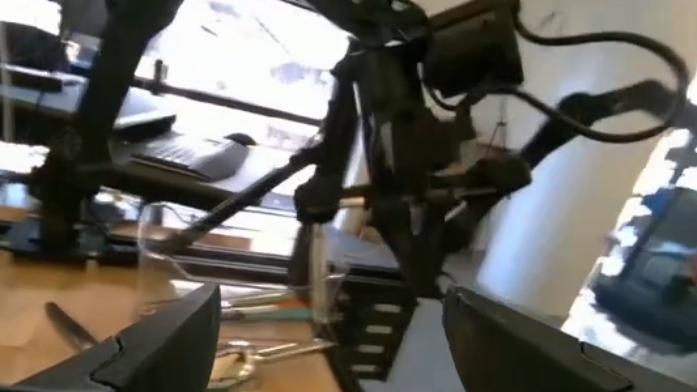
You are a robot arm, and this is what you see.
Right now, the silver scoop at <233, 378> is 0.371 m from the gripper tips.
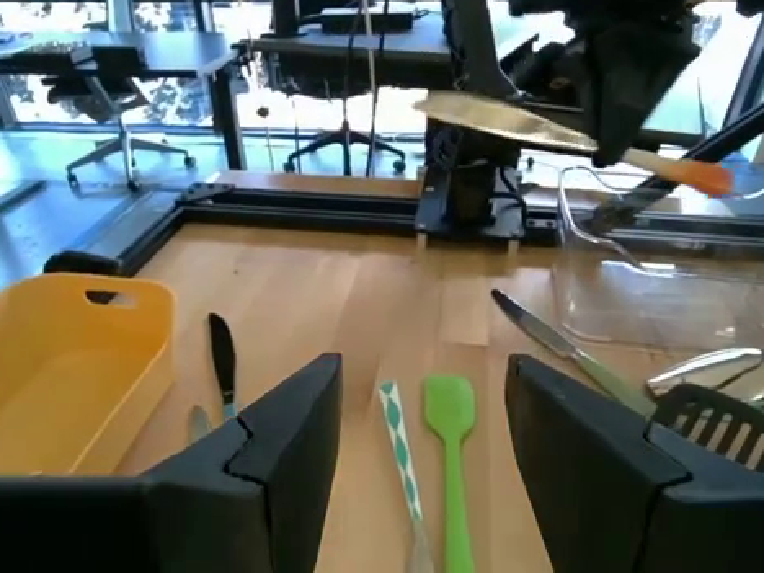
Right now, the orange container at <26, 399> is 0.436 m from the gripper tips.
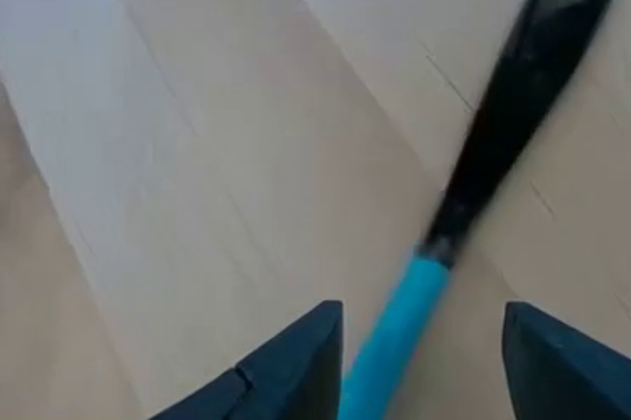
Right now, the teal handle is 0.023 m from the gripper tips.
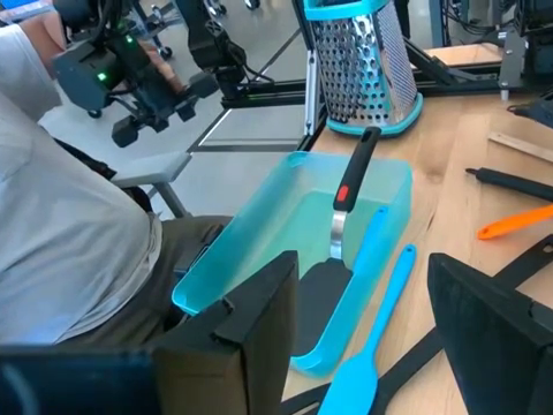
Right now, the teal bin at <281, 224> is 0.423 m from the gripper tips.
